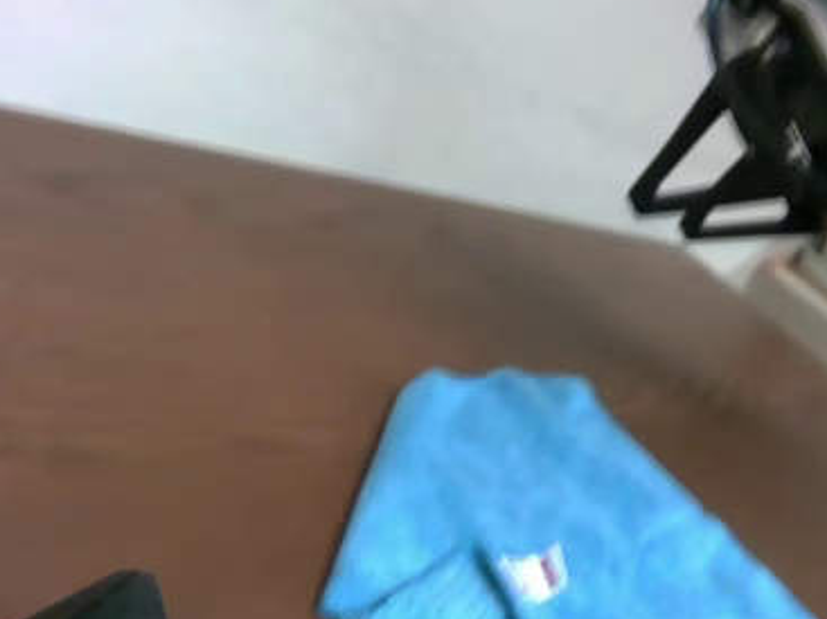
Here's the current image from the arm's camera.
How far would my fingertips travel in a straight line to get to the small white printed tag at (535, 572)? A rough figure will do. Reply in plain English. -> The gap from the gripper tips to the small white printed tag at (535, 572) is around 27 centimeters.
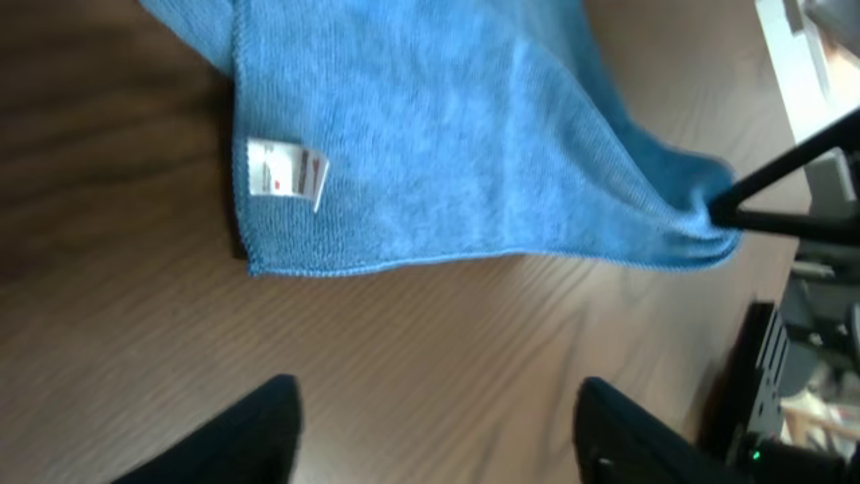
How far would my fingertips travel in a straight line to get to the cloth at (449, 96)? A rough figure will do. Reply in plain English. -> The gap from the gripper tips to the cloth at (449, 96) is around 17 centimeters.
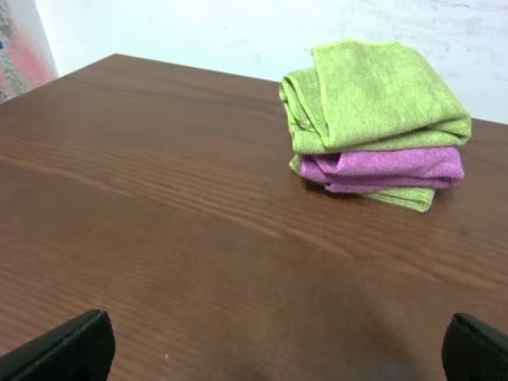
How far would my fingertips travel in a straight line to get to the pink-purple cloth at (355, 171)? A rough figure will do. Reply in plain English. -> The gap from the gripper tips to the pink-purple cloth at (355, 171) is around 24 centimeters.
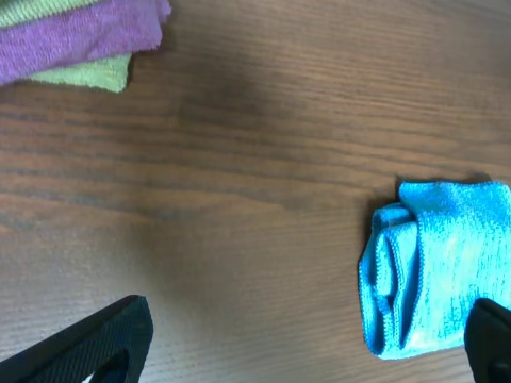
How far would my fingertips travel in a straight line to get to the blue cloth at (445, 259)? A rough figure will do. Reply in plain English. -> The gap from the gripper tips to the blue cloth at (445, 259) is around 20 centimeters.
